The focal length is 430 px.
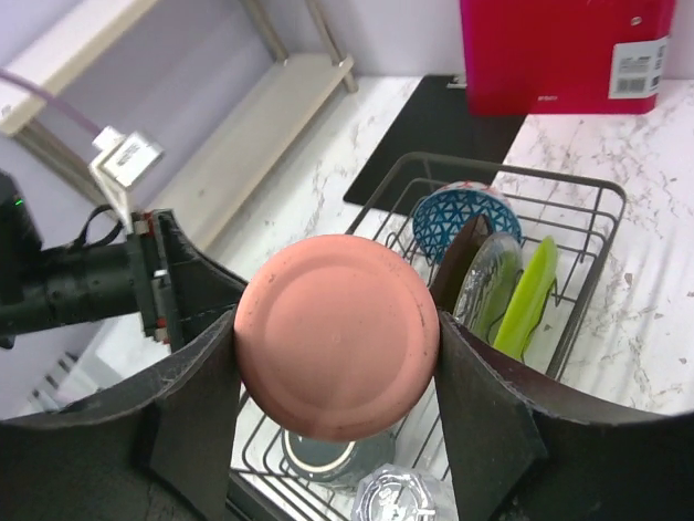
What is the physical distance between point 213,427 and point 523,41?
635 millimetres

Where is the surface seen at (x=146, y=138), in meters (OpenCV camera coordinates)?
(-0.146, -0.088, 0.312)

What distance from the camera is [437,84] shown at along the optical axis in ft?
2.50

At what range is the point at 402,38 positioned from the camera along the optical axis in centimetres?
75.2

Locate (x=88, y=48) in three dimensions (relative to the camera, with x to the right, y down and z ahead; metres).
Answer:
(-0.293, -0.241, 0.486)

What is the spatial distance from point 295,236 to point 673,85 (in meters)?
0.56

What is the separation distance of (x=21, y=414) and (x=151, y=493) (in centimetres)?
85.4

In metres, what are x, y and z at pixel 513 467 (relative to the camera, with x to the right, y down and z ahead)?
(0.029, 0.037, 0.076)

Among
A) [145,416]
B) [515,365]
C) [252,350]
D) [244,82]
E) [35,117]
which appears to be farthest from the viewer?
[244,82]

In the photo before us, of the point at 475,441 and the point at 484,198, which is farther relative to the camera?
the point at 484,198

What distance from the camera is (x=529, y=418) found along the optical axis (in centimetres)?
6.9

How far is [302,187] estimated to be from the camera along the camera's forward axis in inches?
29.64

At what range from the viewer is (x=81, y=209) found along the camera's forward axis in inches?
28.09

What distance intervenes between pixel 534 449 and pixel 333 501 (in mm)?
446

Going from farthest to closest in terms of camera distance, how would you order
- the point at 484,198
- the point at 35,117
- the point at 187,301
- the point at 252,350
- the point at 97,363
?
the point at 97,363, the point at 35,117, the point at 484,198, the point at 187,301, the point at 252,350

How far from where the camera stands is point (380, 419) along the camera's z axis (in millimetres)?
122

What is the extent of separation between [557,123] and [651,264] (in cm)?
25.3

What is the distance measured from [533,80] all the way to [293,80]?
0.45m

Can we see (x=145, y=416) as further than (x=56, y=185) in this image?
No

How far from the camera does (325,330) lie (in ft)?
0.40

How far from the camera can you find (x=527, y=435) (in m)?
0.07

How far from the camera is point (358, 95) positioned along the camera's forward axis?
0.84 m

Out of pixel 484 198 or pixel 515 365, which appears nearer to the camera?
pixel 515 365
